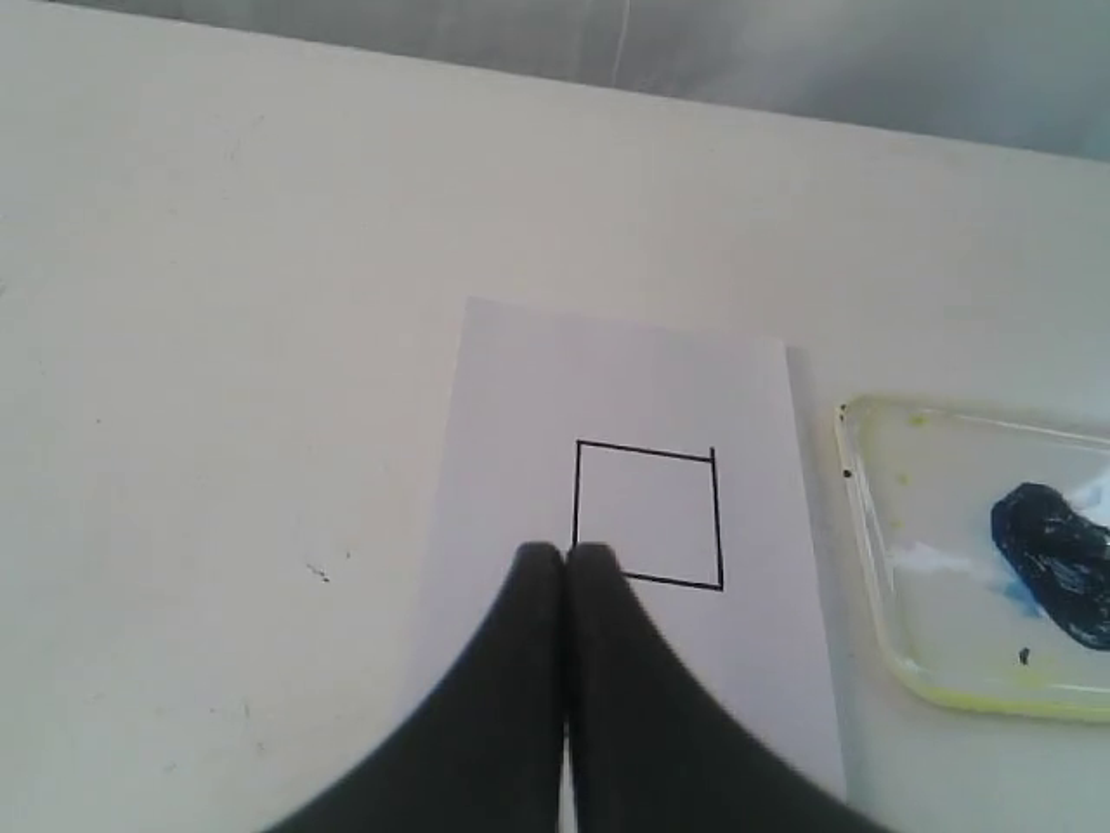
the drawn square @ (646, 514) measured width	8 centimeters
the translucent tray @ (876, 592) to the dark blue paint blob @ (1057, 563) straight line	11 centimeters
depth at the dark blue paint blob @ (1057, 563)	49 centimeters
